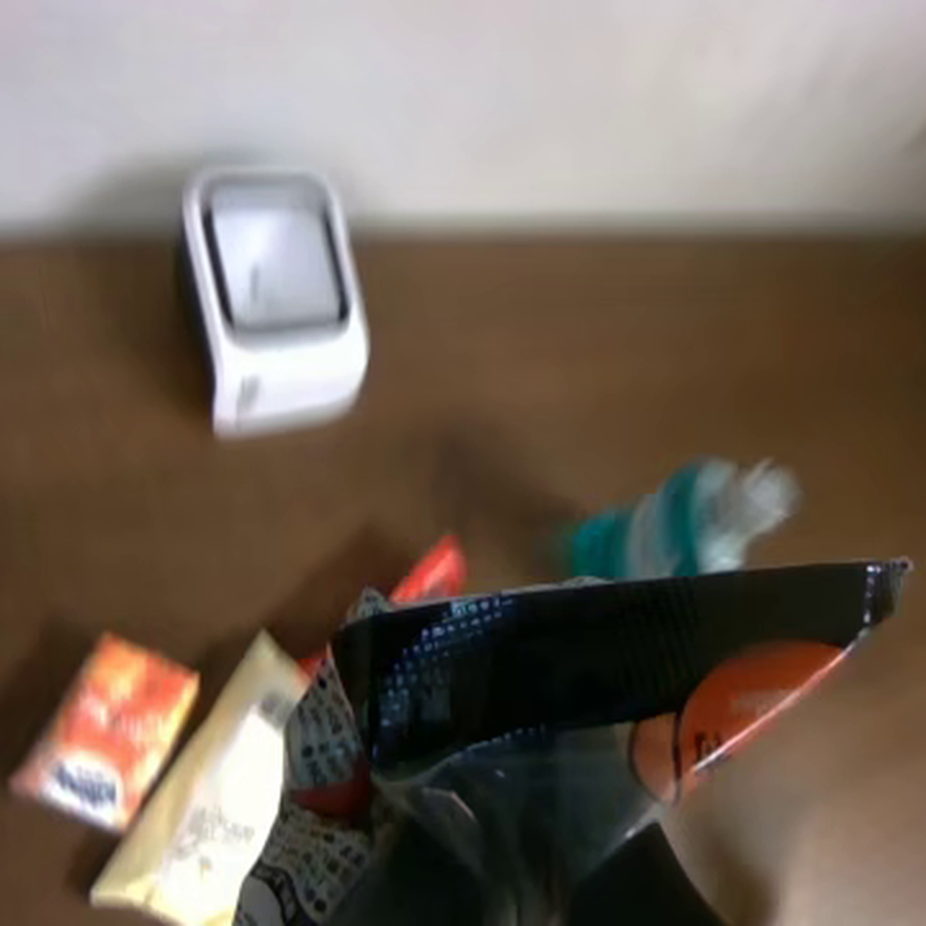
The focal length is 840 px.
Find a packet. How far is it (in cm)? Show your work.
Position in the image: (88, 770)
Opposite edges: (62, 708), (160, 765)
Span in the image = sqrt((160 - 62)^2 + (765 - 708)^2) = 113 px
Real span: about 5.1 cm
Distance from the camera = focal length * real span / span in the image = 840 * 5.1 / 113 = 37.9 cm
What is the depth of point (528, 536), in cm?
56.5
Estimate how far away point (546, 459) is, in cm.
59.5
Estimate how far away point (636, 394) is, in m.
0.661
